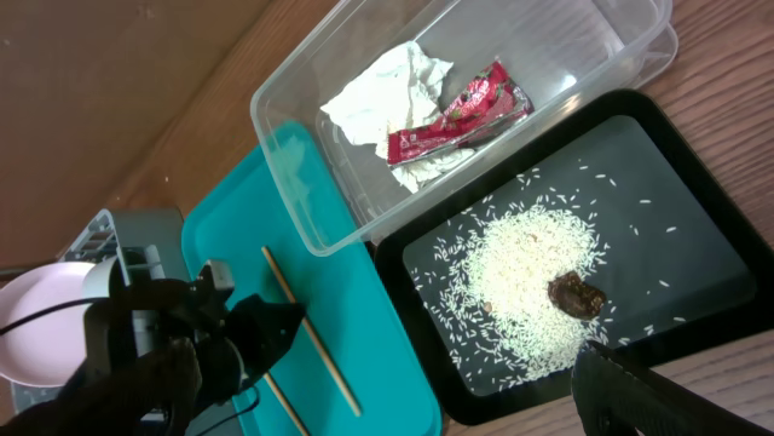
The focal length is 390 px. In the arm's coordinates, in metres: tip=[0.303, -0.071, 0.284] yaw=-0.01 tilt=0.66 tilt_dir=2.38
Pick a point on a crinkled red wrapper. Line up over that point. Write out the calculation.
Crinkled red wrapper: pixel (492, 103)
Going straight down, the gripper lands at: (547, 258)
Error right in the image ~ -0.043 m
Error up in the image ~ 0.137 m
Image right, in the arm's axes = (cos(yaw), sin(yaw)) = (cos(-0.01), sin(-0.01)) = (1.000, -0.010)
Image up, in the arm's axes = (-sin(yaw), cos(yaw)) = (0.010, 1.000)
Move = error right * image right + error up * image up = -0.043 * (1.000, -0.010) + 0.137 * (0.010, 1.000) = (-0.042, 0.137) m
New position = tip + move = (0.303, -0.071) + (-0.042, 0.137) = (0.261, 0.066) m
Length of the move = sqrt((-0.042)**2 + 0.137**2) = 0.143 m
Lined up before the move (within 0.02 m)? 0.143 >= 0.02, so no
